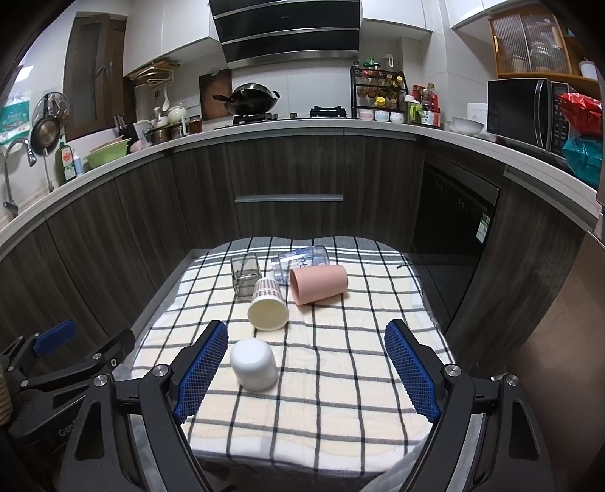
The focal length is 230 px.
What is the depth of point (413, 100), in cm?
103.0
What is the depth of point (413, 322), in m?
0.406
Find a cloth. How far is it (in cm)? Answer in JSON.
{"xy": [337, 412], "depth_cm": 27.6}
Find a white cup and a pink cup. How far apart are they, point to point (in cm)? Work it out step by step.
White cup: pixel (267, 311), depth: about 39.5 cm
Pink cup: pixel (312, 284), depth: about 43.3 cm
Difference in the image plane: about 9.0 cm
Depth difference = 43.3 - 39.5 = 3.8 cm
Total distance = sqrt(difference in the image plane^2 + depth difference^2) = sqrt(9.0^2 + 3.8^2) = 9.8 cm
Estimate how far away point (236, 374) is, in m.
0.296
